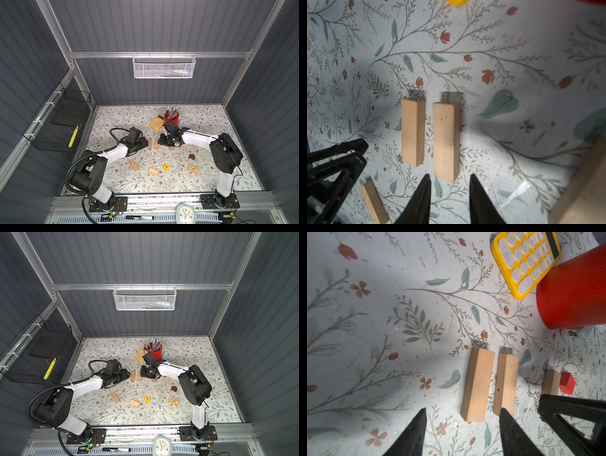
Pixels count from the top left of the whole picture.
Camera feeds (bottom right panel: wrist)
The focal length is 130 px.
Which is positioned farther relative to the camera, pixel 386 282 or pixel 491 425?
pixel 491 425

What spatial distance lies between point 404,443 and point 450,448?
9.8cm

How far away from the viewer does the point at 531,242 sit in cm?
18.3

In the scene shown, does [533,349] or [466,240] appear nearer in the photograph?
[466,240]

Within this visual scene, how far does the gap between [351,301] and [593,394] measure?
536 millimetres

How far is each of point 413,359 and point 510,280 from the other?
15.8cm

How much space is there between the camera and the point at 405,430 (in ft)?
0.240

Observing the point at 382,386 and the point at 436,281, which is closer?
the point at 382,386

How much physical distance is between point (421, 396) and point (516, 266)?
0.198m

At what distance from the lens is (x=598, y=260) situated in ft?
0.482

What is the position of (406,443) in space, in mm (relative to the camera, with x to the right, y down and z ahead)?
(-25, 47, 65)

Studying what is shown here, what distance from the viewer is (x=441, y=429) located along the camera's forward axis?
0.135 metres

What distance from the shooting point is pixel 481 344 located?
0.521 ft

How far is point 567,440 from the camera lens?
115mm

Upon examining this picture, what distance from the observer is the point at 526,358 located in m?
0.198

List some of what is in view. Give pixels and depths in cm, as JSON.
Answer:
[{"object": "short block", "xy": [552, 384], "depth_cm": 20.8}, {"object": "red cube", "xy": [567, 383], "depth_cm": 23.2}]

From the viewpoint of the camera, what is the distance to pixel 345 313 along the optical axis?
0.101m

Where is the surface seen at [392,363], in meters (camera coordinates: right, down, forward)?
(-0.057, 0.016, 0.115)
